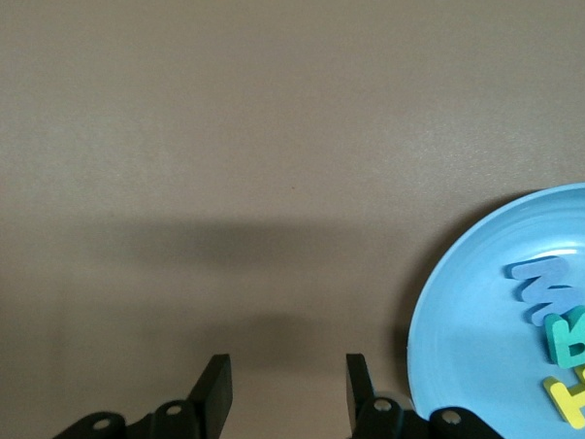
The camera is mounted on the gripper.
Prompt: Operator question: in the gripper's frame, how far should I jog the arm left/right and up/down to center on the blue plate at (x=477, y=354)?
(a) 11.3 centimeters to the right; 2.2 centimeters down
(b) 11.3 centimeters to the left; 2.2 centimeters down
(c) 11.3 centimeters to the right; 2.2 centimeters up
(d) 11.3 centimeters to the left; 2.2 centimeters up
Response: (a)

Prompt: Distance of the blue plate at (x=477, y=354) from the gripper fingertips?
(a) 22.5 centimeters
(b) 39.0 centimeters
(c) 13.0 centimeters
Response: (c)

